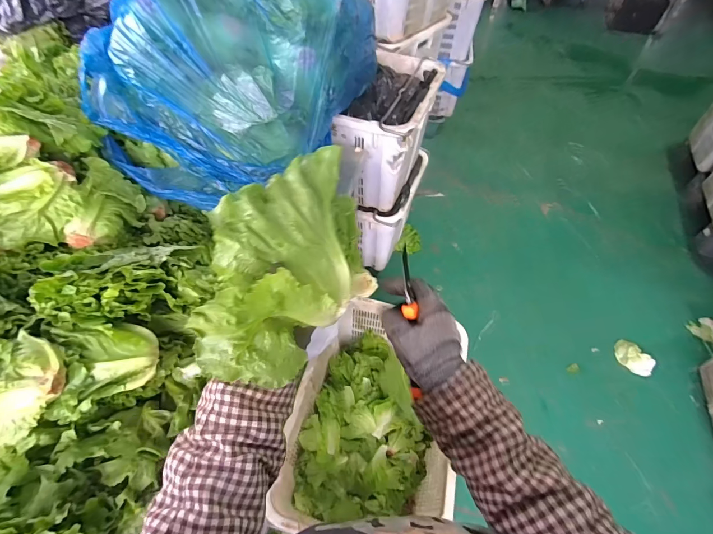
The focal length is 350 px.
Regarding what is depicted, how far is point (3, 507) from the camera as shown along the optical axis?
1.302 feet

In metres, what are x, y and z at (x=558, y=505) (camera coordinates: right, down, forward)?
(0.167, 0.198, 0.290)

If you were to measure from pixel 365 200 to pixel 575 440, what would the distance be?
1.264 meters

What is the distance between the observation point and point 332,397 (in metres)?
1.215

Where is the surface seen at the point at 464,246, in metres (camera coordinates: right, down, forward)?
(0.579, -0.113, 1.878)

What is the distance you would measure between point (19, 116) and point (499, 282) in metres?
1.705

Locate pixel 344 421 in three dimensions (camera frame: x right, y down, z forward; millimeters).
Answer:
(-38, 490, 1106)

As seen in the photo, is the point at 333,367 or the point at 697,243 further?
the point at 697,243

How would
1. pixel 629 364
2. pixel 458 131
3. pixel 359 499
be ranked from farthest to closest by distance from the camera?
pixel 458 131
pixel 629 364
pixel 359 499

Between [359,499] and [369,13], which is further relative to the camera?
[359,499]

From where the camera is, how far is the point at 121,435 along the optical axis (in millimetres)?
462

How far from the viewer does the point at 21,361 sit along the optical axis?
44.1cm

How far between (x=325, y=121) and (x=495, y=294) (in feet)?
3.913

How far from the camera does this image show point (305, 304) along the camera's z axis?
1.142ft

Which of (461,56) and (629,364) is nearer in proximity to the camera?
(629,364)

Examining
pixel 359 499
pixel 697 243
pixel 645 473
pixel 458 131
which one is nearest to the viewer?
pixel 359 499

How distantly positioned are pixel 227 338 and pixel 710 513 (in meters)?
1.817

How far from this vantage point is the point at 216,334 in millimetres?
316

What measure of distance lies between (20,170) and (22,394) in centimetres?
38.0

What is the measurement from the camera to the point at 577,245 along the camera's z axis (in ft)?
6.048

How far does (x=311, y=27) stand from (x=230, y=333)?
613 mm

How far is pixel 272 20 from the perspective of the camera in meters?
0.650

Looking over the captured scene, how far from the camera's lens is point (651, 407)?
140.4 cm
